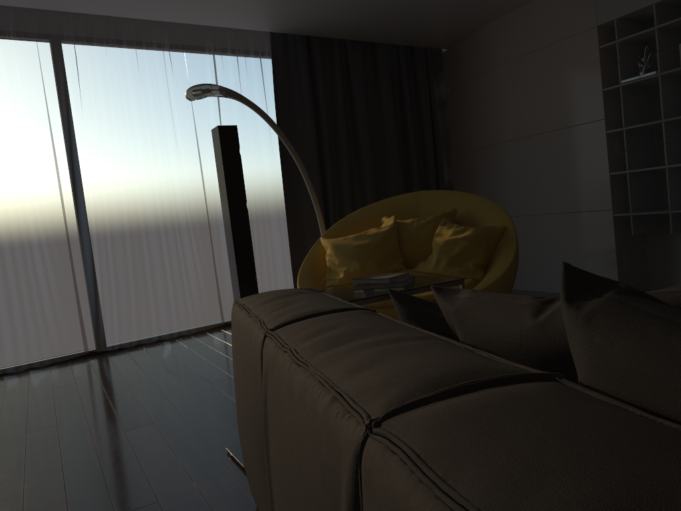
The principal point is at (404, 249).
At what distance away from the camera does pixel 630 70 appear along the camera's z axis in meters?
4.38

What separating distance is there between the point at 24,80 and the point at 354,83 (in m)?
2.69

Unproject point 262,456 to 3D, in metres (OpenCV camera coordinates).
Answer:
(-0.33, 0.48, 1.37)

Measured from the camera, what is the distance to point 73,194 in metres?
4.55

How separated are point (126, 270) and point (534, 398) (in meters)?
4.73

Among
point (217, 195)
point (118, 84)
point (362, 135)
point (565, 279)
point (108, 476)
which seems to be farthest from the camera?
point (362, 135)

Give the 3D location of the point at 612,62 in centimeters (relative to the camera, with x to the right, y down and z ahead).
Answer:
(161, -145, 453)

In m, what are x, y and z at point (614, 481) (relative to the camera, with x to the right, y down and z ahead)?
(0.15, 0.17, 0.43)

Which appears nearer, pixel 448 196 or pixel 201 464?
pixel 201 464

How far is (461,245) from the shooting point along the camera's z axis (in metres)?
3.72

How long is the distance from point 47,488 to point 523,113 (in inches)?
172

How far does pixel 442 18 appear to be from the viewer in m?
5.13

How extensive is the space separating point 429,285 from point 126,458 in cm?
143

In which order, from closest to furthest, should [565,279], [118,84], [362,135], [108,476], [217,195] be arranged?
[565,279] → [108,476] → [118,84] → [217,195] → [362,135]

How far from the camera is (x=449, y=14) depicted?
5.06 meters

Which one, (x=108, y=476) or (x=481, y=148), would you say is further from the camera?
(x=481, y=148)

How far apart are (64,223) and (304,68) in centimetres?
237

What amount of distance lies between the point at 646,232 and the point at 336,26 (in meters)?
3.07

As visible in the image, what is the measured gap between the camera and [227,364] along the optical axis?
3.82 meters

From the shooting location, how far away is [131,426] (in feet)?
9.17

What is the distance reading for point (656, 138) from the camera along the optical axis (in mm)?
4540

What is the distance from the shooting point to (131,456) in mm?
2406

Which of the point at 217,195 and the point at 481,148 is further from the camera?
the point at 481,148
